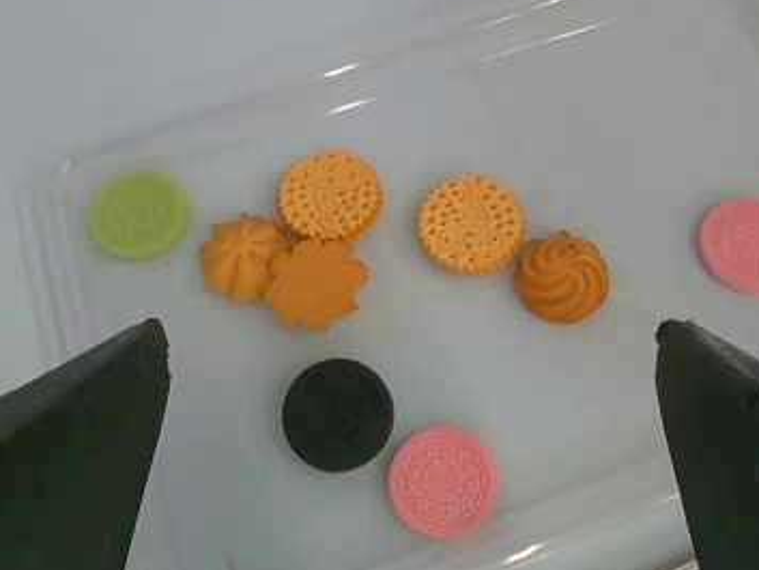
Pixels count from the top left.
Is it untrue that the black cookie at pixel (336, 407) is not left of the ridged orange swirl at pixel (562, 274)?
yes
If I exchange the positions of the ridged orange swirl and the pink cookie at pixel (441, 467), which way does the ridged orange swirl travel in this photo, right or left?
left
If the black cookie at pixel (336, 407) and the pale orange biscuit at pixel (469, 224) swapped places, which way would the pale orange biscuit have to move across the image, right or left?
left
